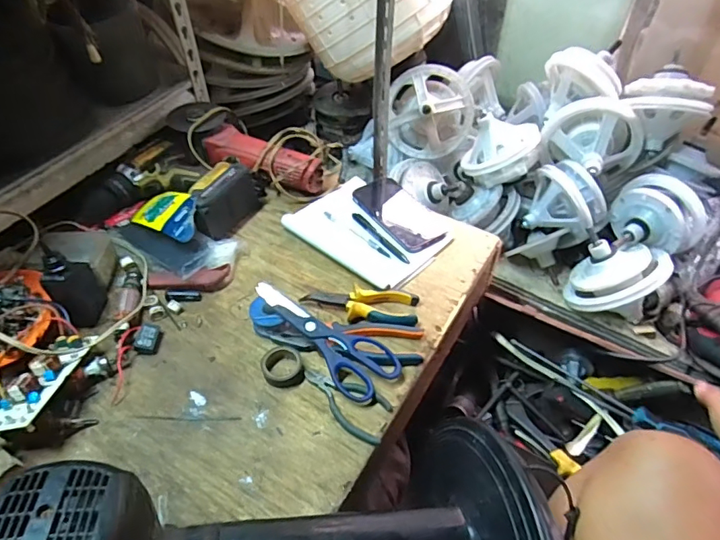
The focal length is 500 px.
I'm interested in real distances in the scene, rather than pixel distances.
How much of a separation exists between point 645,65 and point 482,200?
505mm

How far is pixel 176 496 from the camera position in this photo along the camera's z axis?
0.524 meters

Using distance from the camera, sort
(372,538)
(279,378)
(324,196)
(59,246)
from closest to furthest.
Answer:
(372,538) < (279,378) < (59,246) < (324,196)

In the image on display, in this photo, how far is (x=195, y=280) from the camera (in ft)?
2.267

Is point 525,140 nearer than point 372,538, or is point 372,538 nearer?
point 372,538

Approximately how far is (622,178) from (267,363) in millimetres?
710

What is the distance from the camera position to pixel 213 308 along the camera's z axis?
0.686m

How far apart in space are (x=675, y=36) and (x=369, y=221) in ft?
2.282

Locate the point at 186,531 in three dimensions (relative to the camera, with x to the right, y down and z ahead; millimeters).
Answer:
(-151, 228, 435)

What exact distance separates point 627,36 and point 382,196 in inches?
28.98

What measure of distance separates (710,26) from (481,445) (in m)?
0.923

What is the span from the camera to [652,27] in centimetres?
104.8

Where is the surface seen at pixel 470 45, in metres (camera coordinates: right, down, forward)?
(0.233, -0.474, 1.053)

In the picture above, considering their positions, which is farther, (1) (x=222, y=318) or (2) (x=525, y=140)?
(2) (x=525, y=140)

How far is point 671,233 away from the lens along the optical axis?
0.805 m

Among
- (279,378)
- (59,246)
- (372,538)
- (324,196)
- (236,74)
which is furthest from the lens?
(236,74)

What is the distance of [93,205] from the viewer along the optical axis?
78.5 cm

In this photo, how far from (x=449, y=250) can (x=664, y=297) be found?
39.3 cm

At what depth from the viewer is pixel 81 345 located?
608mm

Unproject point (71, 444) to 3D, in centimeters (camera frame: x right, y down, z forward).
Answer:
(-32.4, 19.6, 55.9)

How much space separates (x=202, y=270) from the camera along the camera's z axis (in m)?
0.700

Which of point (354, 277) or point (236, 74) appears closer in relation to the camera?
point (354, 277)

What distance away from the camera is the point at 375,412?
0.590 metres
